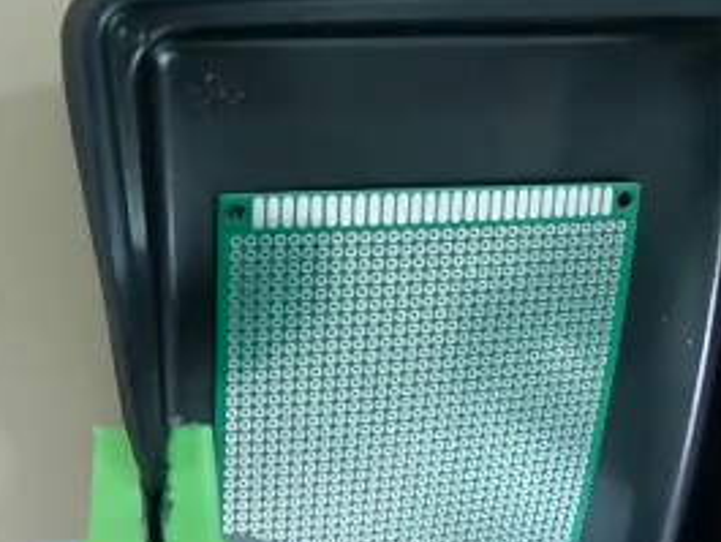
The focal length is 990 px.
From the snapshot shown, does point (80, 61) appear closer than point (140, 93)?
Yes

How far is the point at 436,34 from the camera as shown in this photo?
16.3 cm

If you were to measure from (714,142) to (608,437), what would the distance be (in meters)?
0.064

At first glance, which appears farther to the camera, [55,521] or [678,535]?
[678,535]

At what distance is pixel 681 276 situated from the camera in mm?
195

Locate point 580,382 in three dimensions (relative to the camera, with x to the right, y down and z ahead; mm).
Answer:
(45, 23, 197)

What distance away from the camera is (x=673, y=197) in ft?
0.619

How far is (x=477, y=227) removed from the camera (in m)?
0.179

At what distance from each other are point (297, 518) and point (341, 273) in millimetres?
52

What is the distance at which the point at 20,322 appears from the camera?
16.5cm

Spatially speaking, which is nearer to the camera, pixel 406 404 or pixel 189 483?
pixel 189 483

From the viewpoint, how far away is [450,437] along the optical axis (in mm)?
193

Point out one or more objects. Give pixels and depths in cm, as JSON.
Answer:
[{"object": "tray", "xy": [485, 12], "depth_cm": 14.2}]

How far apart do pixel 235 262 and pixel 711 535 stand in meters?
0.124

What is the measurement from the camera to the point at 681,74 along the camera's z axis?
180mm

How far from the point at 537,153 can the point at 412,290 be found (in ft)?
0.110

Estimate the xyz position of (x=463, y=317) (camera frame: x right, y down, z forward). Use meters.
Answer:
(0.020, 0.009, 0.184)

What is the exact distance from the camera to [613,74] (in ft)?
0.578
